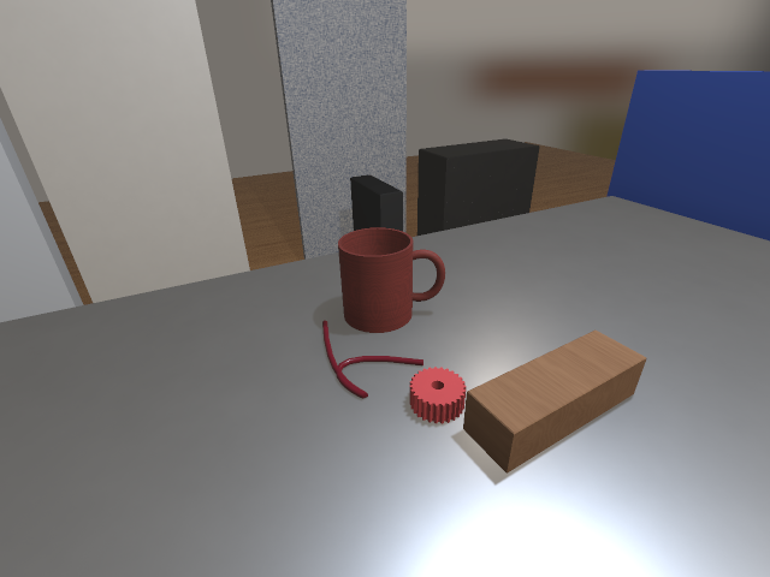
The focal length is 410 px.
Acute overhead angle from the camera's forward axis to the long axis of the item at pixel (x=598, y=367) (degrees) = 60
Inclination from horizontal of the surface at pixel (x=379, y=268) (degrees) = 90
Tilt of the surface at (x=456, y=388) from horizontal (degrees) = 1
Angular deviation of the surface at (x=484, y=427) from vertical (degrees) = 0
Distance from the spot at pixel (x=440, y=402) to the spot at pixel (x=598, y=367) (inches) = 5.1
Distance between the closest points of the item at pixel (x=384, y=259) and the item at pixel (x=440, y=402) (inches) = 3.6
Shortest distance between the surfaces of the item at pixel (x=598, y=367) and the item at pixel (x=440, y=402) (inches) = 0.4
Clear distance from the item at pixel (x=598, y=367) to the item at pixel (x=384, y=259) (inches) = 5.8
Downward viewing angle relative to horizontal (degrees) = 29
